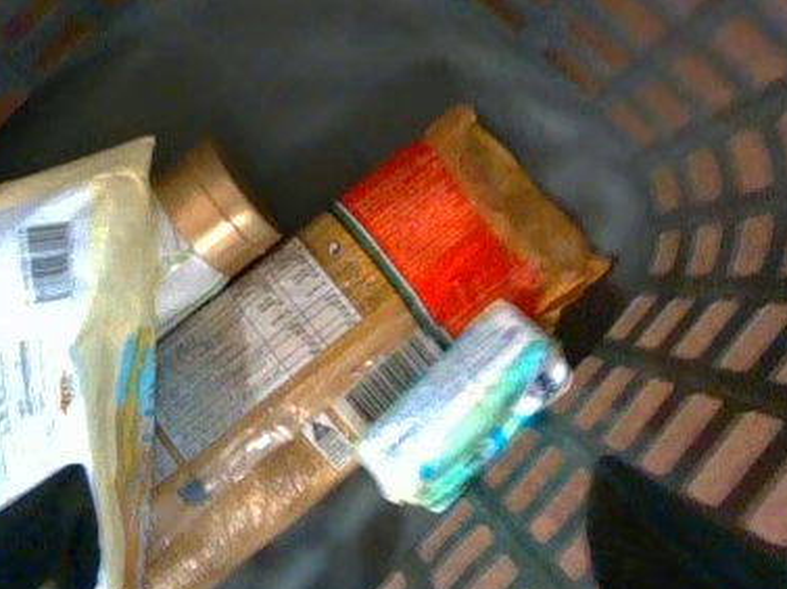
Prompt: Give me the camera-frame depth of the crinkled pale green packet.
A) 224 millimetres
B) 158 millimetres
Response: A)

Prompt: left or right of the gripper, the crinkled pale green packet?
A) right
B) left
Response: A)

